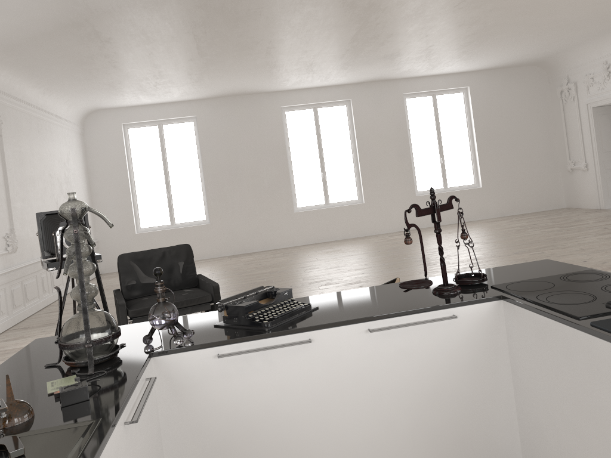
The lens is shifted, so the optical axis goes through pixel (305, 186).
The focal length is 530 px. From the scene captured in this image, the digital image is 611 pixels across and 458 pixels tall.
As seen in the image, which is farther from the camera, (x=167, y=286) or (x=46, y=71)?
(x=46, y=71)

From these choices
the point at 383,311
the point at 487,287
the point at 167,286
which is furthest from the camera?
the point at 167,286

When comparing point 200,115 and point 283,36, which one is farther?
point 200,115

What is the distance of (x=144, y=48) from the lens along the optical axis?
796 cm

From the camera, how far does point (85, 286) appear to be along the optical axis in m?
1.95

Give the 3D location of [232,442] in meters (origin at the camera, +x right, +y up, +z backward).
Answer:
(-0.29, -1.01, -2.08)

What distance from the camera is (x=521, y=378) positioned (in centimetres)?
216

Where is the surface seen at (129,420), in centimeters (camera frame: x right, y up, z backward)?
(-53, -71, -159)

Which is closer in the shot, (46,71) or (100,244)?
(46,71)

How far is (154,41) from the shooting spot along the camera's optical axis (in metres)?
7.70

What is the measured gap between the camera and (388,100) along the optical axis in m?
13.3

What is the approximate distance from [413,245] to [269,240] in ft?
12.8

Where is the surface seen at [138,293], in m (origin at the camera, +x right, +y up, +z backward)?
(-1.78, -1.14, -5.63)

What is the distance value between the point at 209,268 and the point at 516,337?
30.6 ft

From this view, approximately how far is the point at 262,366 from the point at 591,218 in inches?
429

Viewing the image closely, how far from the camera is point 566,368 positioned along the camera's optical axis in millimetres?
1831

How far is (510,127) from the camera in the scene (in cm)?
1373

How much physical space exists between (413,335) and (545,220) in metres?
10.8

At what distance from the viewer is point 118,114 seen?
12442mm

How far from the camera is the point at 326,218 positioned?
1306 centimetres

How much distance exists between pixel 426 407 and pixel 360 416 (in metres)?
0.28

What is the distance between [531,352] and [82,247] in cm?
177

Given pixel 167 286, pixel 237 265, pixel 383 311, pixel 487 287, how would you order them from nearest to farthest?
pixel 383 311
pixel 487 287
pixel 167 286
pixel 237 265
